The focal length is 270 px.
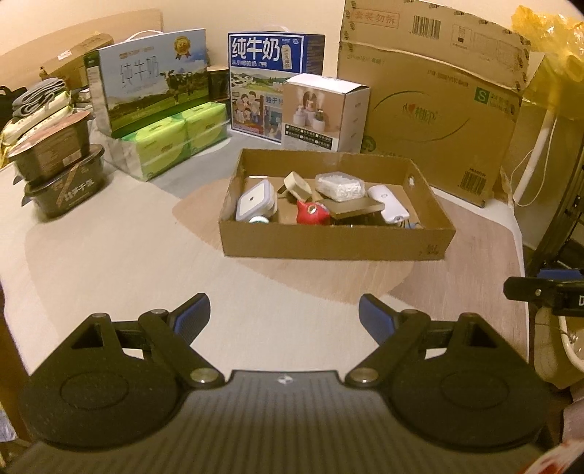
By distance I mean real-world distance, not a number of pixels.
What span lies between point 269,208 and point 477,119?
0.440m

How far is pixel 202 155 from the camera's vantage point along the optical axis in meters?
0.597

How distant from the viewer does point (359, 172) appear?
51.7cm

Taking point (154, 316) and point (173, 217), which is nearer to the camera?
point (154, 316)

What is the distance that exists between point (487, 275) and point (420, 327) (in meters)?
0.403

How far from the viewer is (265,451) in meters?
0.037

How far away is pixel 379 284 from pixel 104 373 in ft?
1.141

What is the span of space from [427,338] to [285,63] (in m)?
0.594

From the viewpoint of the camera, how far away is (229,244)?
361 mm

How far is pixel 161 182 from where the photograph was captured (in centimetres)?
51.3

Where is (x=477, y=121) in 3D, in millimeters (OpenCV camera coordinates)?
(379, -215, 402)

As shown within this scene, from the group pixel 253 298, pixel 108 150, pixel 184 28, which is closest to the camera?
pixel 253 298

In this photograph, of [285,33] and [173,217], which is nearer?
[173,217]

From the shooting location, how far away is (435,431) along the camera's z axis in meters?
0.037

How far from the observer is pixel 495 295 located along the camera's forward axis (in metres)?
0.327

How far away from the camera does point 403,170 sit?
50.8 centimetres

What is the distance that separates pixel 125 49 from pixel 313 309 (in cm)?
57.2

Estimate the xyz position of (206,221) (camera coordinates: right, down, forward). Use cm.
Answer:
(-12.7, -1.5, 43.0)

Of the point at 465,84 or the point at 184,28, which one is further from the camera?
the point at 184,28

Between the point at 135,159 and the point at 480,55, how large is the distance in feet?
2.337

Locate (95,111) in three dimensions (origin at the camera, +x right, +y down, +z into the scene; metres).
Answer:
(-0.431, -0.272, 0.463)

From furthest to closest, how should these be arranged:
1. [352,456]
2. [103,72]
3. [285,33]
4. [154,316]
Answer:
[285,33] > [103,72] > [154,316] > [352,456]

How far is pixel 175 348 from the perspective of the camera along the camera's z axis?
70 mm
